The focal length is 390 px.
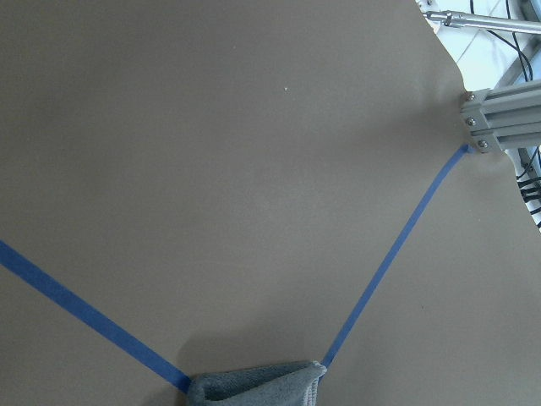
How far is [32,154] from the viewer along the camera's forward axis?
0.753ft

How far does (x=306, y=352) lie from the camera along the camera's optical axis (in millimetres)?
336

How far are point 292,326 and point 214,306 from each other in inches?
2.98

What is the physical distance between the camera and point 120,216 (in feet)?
0.839

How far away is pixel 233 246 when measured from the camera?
0.297 meters

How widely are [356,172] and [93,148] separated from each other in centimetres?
22.0

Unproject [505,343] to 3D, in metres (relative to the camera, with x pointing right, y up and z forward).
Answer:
(0.295, -0.175, 0.491)

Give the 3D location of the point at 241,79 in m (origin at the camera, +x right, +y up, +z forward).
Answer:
(-0.022, 0.095, 0.297)

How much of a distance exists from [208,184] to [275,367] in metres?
0.157

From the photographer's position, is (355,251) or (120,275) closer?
(120,275)

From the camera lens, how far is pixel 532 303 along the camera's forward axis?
1.718 feet

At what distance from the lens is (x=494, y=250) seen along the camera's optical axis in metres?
0.475

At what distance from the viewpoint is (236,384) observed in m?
0.295

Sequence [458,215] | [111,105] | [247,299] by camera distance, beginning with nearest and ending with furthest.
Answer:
[111,105], [247,299], [458,215]

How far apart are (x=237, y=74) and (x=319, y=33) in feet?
0.295

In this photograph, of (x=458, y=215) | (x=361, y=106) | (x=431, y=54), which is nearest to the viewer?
(x=361, y=106)

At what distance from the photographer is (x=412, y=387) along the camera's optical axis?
0.404m

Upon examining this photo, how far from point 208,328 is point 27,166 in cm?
16.1

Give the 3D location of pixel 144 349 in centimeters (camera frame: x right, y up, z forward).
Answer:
(-8.5, -9.8, 26.5)

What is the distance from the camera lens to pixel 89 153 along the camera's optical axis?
24.5cm

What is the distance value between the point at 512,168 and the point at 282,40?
0.348m

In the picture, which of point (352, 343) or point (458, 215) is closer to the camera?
point (352, 343)

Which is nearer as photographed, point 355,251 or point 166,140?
point 166,140
